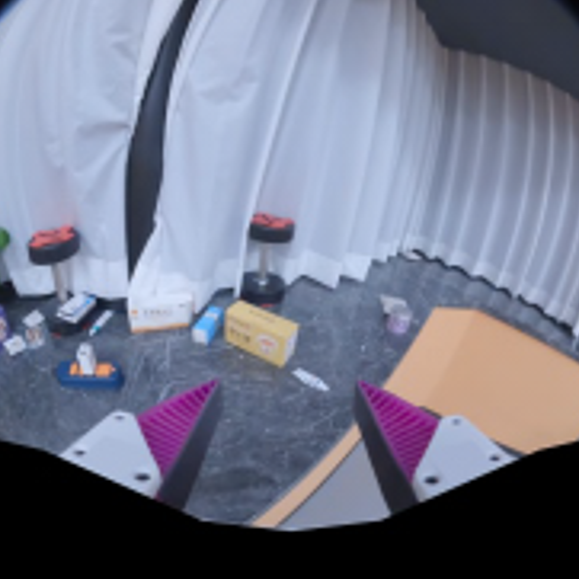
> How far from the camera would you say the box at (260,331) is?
Roughly 0.652 m.
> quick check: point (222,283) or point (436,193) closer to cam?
point (222,283)
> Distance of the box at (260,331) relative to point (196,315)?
Approximately 0.250 m.
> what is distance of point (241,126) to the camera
Somewhere near 0.565 m.
